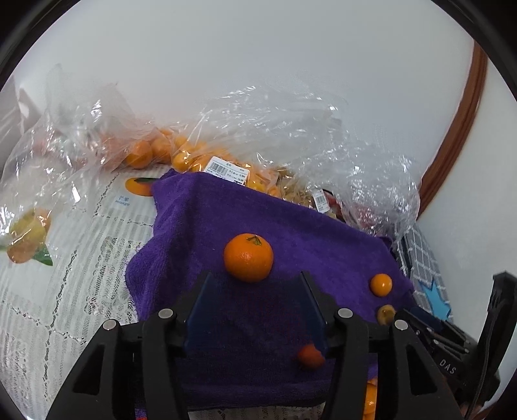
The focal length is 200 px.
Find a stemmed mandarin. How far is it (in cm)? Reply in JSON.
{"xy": [248, 257], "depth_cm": 15.5}
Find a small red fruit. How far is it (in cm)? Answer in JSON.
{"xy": [310, 356], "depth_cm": 12.5}
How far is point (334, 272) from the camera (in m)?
0.236
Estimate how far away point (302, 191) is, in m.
0.300
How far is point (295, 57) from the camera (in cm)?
25.4
